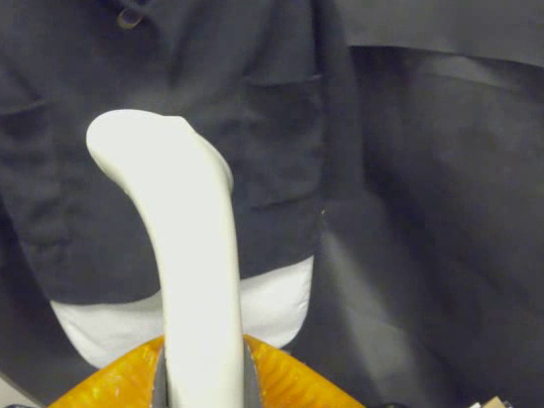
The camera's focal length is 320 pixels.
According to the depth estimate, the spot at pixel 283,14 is 0.27 meters from the camera.
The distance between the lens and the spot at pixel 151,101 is 0.25 meters.
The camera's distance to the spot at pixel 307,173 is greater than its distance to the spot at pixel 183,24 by 0.10 meters.
